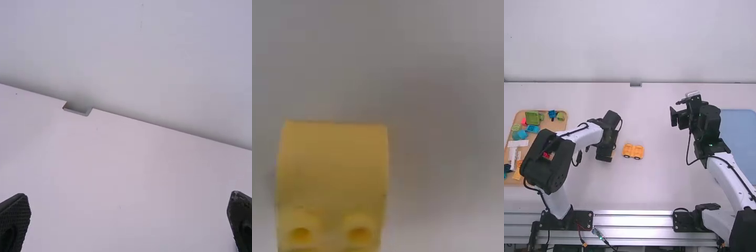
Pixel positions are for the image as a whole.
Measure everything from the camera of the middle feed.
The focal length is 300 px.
How should I move — left/right, up/down — so the gripper aims at the yellow plastic block at column 332, row 165?
Answer:
1.5cm left; 2.2cm up
Tell me the distance from the viewpoint to the yellow plastic block at column 332, row 165.
Answer:
8.2cm
